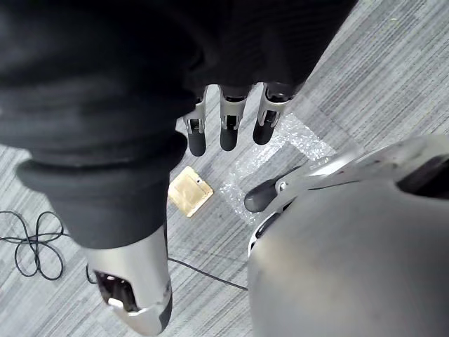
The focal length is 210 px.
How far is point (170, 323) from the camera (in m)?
0.640
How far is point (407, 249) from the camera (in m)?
0.076
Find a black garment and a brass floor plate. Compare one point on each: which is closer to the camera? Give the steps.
Black garment: pixel (100, 76), depth ≈ 3.7 cm
Brass floor plate: pixel (189, 191), depth ≈ 63.2 cm
Depths: 3.7 < 63.2
Answer: black garment
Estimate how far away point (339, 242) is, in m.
0.098
